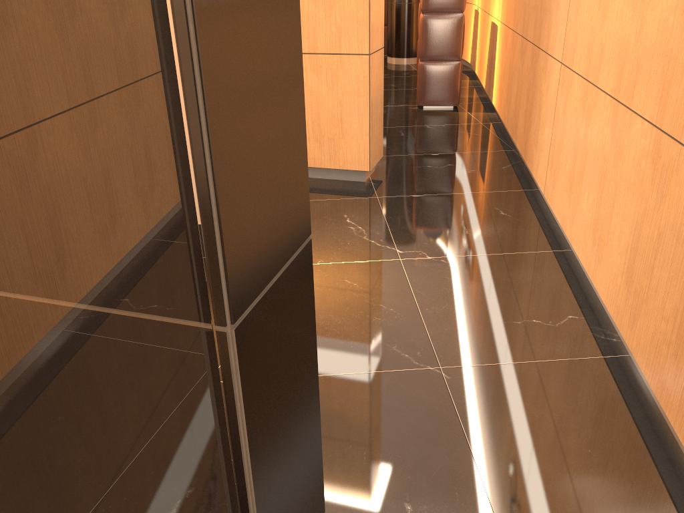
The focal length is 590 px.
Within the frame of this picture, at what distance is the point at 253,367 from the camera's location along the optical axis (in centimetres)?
110

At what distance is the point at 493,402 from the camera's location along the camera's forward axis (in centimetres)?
222

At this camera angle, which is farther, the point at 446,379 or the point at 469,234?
the point at 469,234

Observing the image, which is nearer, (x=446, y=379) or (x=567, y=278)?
(x=446, y=379)

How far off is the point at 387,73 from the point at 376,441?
782 cm

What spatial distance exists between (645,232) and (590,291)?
796 millimetres

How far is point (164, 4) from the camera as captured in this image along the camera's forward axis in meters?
0.76

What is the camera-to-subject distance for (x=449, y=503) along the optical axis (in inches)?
71.0

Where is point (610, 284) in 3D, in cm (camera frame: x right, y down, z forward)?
(116, 12, 255)

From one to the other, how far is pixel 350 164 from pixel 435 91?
267 centimetres

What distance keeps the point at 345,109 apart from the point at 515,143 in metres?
1.84

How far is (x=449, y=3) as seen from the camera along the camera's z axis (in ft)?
20.4

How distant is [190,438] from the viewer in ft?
2.94

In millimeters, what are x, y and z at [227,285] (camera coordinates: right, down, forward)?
(-187, 47, 968)

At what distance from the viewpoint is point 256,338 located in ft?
3.61

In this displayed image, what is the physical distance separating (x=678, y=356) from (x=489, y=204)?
2.23 meters

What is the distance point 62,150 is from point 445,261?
2.86 m

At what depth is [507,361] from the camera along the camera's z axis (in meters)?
2.44

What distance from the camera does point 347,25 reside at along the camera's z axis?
4004mm

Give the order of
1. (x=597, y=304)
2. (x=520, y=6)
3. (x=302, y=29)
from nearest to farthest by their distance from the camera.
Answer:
(x=597, y=304) < (x=302, y=29) < (x=520, y=6)

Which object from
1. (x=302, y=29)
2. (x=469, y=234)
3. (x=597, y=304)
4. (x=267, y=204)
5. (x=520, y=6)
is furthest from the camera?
(x=520, y=6)

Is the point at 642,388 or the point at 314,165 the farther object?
the point at 314,165

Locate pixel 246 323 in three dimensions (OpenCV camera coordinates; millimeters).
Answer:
(-169, 119, 1050)
